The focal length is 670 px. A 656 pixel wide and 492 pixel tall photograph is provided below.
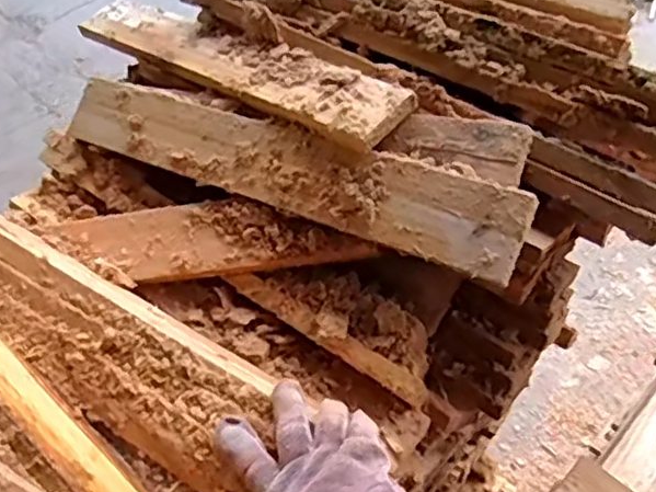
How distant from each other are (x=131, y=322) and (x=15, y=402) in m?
0.105

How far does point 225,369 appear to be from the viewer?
0.522 metres

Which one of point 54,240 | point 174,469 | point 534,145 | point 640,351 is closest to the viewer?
point 174,469

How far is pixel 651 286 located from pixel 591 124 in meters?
2.147

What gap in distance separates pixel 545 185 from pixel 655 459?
297mm

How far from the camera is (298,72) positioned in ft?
2.121

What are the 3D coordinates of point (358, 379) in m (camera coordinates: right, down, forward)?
(0.027, 0.119, 0.608)

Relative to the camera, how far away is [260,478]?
459mm

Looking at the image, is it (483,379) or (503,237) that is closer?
(503,237)

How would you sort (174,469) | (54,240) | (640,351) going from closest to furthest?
(174,469), (54,240), (640,351)

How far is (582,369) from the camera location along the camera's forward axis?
2244 millimetres

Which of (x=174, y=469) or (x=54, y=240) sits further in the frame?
(x=54, y=240)

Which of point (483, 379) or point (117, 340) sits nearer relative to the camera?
point (117, 340)

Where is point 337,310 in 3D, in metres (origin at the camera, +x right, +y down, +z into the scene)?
(0.008, 0.057, 0.595)

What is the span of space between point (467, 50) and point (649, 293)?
2.127 meters

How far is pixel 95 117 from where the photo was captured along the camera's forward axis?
72.5 cm

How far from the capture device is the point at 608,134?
1.829 feet

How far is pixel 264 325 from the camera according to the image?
61.6cm

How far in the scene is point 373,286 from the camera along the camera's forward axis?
642 mm

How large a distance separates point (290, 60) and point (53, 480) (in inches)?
16.93

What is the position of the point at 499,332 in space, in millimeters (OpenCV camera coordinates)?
(159, 80, 632)

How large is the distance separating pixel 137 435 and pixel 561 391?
1.918 m

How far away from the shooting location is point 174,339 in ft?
1.750
